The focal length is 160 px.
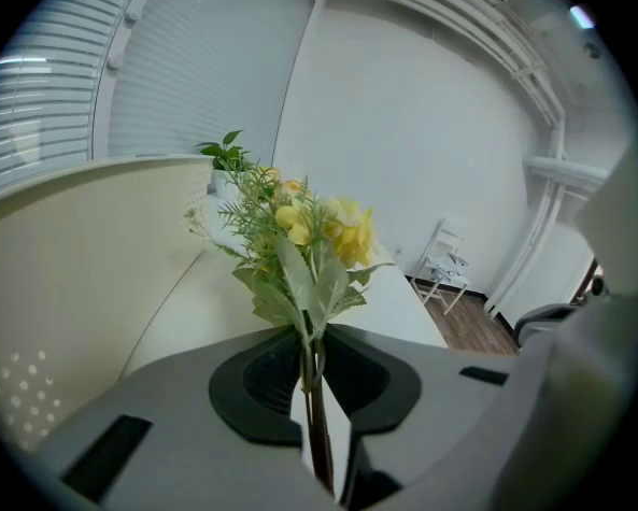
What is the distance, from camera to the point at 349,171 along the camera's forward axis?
4.087 ft

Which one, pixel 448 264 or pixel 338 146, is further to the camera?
pixel 448 264

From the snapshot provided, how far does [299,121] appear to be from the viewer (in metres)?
0.972

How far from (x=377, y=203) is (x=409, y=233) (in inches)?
19.01

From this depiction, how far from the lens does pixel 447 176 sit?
1225 mm

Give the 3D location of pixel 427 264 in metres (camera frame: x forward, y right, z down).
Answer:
(1.446, 1.072, 0.091)

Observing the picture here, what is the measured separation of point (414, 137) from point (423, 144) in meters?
0.104

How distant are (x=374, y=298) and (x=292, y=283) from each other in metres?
0.178

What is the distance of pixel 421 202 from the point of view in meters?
1.363

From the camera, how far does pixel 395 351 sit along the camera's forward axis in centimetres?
7.1

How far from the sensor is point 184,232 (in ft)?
0.483

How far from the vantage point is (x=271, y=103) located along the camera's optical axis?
2.250 ft

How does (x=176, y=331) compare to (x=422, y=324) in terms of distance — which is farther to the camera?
(x=422, y=324)

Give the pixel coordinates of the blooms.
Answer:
[313, 236]

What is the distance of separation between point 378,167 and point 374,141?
8.48 inches

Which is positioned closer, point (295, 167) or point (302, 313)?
point (302, 313)

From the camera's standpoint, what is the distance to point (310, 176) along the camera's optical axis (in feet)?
4.131

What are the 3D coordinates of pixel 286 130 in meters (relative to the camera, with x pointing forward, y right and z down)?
(0.974, -0.224, -0.901)
